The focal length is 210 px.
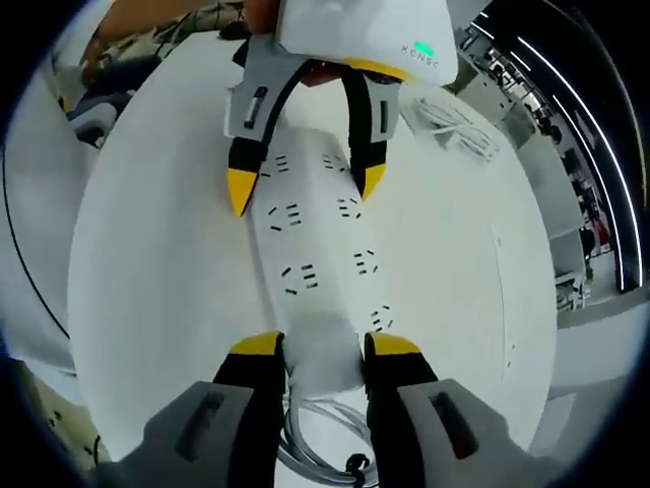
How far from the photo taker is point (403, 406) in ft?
0.157

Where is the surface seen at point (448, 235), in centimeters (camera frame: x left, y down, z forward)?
(-15.4, -1.0, 23.5)

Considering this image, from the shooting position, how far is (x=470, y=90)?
1675 mm

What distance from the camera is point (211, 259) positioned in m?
0.147

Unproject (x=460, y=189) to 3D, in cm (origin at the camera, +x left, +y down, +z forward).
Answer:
(-21.1, -8.3, 27.7)

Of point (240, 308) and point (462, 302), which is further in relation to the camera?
point (462, 302)

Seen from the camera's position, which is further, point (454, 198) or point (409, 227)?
point (454, 198)

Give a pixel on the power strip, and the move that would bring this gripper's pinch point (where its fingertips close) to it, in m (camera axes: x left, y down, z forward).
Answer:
(325, 254), offset (0.011, -0.048, 0.010)

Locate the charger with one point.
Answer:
(323, 361)

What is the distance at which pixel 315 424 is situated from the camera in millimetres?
130

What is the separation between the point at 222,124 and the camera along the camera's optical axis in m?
0.183

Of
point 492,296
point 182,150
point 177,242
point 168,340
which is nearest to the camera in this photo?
point 168,340

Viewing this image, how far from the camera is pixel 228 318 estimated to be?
0.139m

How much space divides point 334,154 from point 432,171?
170 millimetres

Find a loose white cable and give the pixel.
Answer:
(447, 122)

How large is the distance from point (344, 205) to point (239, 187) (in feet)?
0.249

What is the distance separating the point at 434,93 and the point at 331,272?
1.776 ft

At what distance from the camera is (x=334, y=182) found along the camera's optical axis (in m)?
0.160

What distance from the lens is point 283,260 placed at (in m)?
0.137

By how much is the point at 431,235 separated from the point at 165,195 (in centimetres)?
27.3
